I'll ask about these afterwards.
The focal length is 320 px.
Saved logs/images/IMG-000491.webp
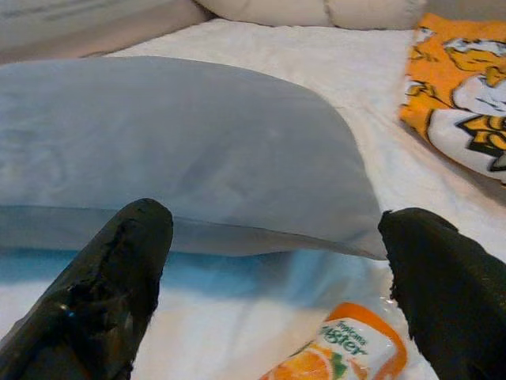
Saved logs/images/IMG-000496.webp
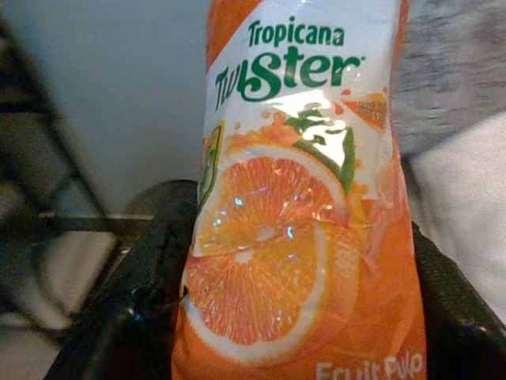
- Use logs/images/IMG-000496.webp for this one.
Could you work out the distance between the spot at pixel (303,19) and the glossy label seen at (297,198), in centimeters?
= 3.9
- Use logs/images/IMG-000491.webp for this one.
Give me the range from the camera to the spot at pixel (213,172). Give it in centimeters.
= 20.5
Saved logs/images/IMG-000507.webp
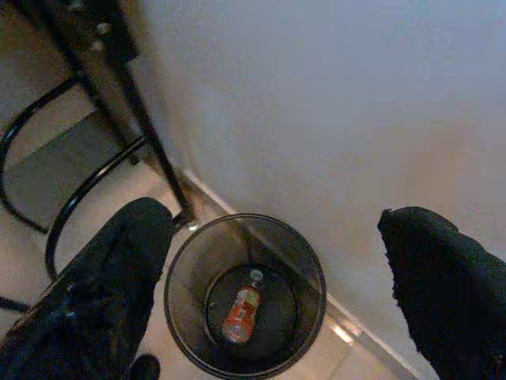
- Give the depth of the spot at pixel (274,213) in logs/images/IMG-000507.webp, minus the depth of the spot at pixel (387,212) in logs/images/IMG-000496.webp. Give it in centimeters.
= 46.3
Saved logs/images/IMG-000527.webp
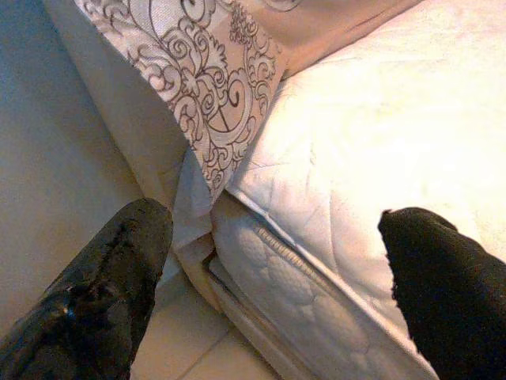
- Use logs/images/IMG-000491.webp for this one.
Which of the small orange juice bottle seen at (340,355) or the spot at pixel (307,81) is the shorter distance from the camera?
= small orange juice bottle seen at (340,355)
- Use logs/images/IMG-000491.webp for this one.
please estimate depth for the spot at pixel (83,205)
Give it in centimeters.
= 21.1
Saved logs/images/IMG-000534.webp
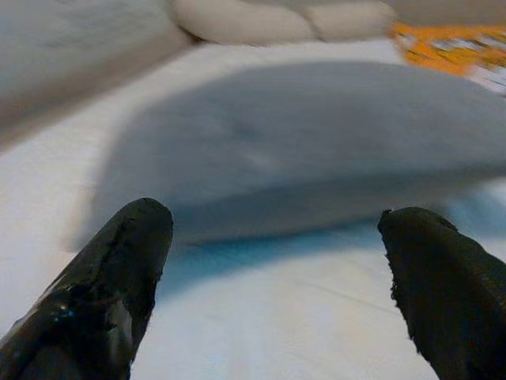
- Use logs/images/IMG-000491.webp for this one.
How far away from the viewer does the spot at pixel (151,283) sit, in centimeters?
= 8.0
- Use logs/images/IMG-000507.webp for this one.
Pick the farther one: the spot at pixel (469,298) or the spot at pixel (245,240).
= spot at pixel (245,240)
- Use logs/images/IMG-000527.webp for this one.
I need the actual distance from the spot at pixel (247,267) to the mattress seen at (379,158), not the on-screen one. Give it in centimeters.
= 24.3
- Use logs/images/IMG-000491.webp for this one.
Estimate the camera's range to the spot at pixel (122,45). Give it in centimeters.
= 86.2
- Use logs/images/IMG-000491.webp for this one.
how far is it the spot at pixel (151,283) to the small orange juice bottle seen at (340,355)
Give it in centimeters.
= 15.2
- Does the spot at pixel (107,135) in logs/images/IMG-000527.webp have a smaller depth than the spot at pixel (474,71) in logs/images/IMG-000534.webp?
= yes
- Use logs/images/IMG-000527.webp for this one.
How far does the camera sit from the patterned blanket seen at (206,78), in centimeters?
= 27.8
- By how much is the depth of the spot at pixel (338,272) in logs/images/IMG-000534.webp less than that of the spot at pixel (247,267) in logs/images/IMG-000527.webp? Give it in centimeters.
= 15.1
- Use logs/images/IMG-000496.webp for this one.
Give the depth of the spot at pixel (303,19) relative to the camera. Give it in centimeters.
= 6.9
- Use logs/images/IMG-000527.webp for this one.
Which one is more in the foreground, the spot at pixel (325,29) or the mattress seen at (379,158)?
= mattress seen at (379,158)
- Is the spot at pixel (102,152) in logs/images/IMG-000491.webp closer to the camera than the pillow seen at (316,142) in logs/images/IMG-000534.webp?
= yes
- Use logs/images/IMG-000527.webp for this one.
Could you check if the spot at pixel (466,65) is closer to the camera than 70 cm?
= yes
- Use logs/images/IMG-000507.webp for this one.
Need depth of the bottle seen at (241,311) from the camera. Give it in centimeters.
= 64.6
